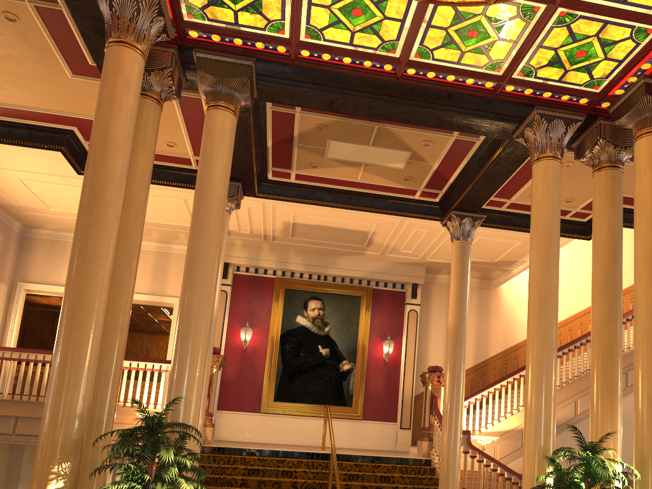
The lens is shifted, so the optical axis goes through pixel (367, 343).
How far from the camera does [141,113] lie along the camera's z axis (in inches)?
234

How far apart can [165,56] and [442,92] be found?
321cm

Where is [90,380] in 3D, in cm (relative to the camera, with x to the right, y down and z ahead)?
(-242, 32, 480)

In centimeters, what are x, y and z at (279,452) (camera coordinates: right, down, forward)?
(-158, 194, 984)

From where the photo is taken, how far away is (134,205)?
5816 mm

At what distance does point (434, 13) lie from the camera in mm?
5665

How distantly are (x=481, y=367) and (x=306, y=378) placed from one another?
475cm

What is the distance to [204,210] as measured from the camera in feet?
19.4

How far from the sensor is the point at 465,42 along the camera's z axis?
6.05 meters

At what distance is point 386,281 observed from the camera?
47.7 feet

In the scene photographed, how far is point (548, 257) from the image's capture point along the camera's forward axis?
6520 mm

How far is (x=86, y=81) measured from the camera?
7238 mm

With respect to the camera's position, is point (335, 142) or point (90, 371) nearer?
point (90, 371)

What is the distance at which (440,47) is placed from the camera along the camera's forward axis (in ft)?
20.2

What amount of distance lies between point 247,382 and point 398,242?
4.98 metres

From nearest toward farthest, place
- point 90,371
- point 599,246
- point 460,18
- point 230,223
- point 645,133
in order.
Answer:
1. point 90,371
2. point 460,18
3. point 645,133
4. point 599,246
5. point 230,223

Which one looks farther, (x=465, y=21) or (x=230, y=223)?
(x=230, y=223)

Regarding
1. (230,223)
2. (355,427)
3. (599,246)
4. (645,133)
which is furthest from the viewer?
(355,427)

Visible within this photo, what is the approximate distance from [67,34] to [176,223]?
6274 millimetres

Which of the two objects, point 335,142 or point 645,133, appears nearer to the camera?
point 645,133

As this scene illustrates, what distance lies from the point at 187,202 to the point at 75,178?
2.04 metres

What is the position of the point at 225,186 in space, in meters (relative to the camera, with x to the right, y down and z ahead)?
(-1.61, -1.71, 6.07)

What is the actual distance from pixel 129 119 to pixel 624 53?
17.1 ft
